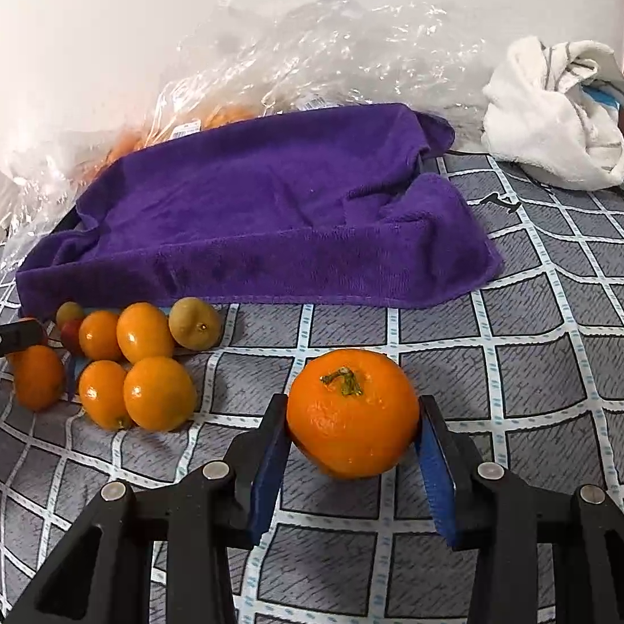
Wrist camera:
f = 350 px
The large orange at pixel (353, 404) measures 3.8 centimeters across.
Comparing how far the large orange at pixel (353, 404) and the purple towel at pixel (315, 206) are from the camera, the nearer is the large orange.
